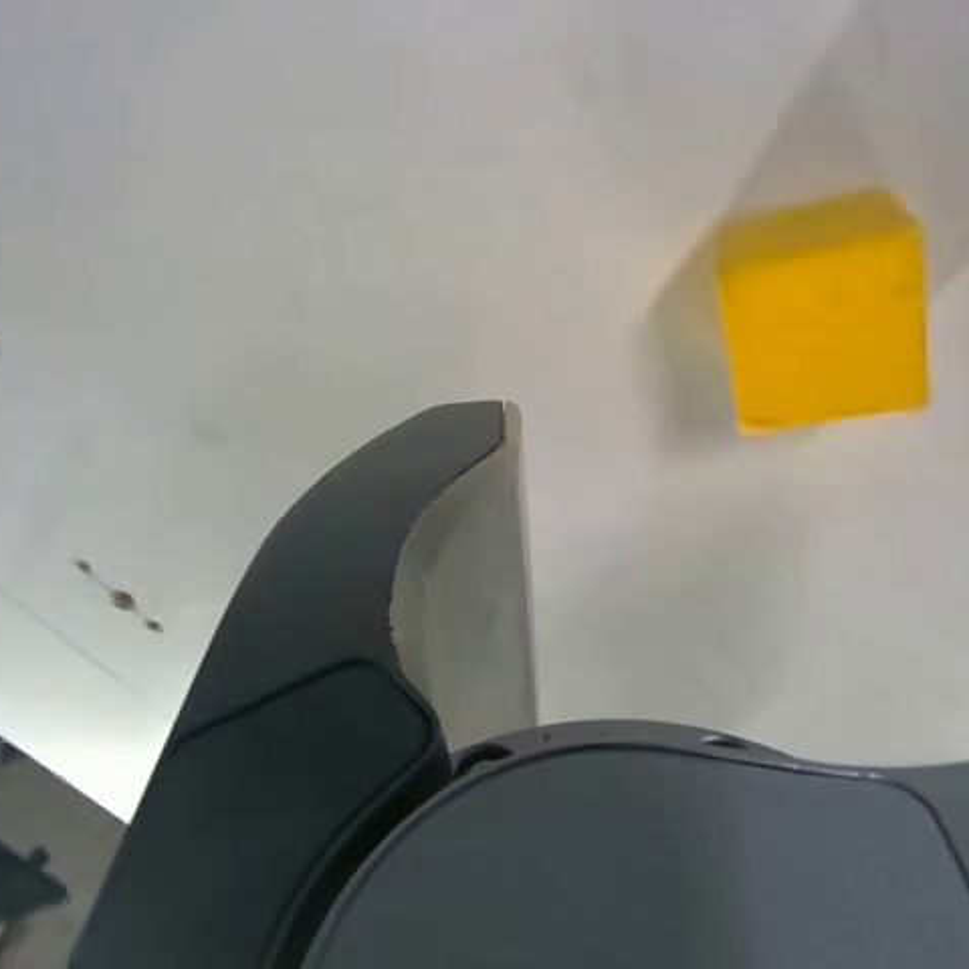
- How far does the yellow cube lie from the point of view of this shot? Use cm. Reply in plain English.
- Seen from the camera, the yellow cube lies at a depth of 15.9cm.
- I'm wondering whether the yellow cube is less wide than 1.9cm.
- No.
